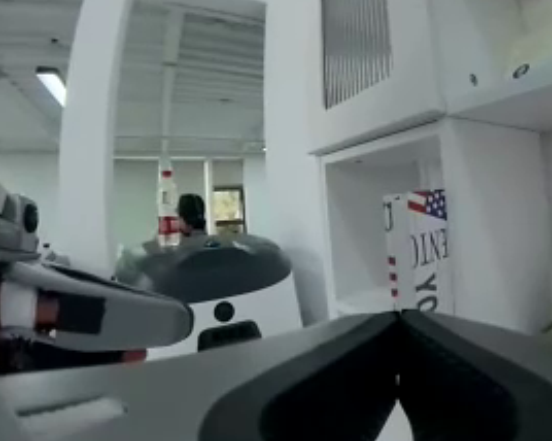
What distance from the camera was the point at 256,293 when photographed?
901 millimetres

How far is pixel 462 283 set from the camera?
29.7 centimetres

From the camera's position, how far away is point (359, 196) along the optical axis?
0.520 m

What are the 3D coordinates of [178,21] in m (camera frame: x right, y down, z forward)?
(-0.768, -1.304, 2.014)

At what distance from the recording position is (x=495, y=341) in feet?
0.239

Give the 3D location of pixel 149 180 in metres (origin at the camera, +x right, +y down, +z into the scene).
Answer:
(-1.435, -0.413, 3.698)

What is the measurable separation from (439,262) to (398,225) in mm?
63

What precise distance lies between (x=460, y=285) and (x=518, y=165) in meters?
0.203

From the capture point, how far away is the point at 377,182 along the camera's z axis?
20.85 inches

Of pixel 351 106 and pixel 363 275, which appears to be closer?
pixel 351 106

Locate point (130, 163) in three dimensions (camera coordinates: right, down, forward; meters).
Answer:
(-1.653, -0.580, 3.655)

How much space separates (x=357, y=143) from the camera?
435 millimetres

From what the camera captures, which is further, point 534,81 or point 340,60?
point 340,60

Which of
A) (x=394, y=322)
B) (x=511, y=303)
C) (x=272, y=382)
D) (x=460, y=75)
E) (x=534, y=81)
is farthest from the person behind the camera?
(x=511, y=303)

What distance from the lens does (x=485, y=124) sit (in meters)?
0.306

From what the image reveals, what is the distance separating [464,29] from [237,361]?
413mm

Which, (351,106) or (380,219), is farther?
(380,219)

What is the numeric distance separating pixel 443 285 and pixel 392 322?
24.1cm

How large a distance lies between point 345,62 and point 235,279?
2.089 ft

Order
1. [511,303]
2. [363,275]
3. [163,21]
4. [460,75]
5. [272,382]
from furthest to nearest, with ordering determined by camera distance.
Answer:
[163,21] > [363,275] > [511,303] > [460,75] > [272,382]

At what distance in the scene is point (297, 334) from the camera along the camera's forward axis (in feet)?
0.324

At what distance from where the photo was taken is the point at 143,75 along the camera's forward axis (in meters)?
2.645

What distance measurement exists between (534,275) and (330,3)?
58.0cm
